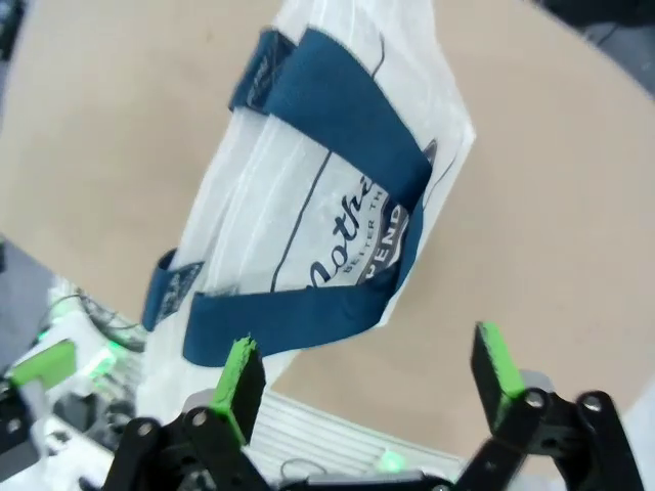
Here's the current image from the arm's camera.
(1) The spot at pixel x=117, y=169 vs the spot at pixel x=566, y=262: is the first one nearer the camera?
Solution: nope
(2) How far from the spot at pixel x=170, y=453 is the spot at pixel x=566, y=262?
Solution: roughly 43.9 centimetres
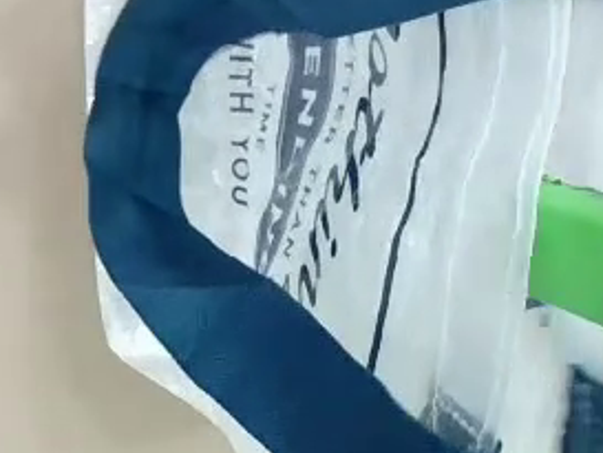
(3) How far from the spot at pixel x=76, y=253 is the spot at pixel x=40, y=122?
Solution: roughly 6.4 centimetres
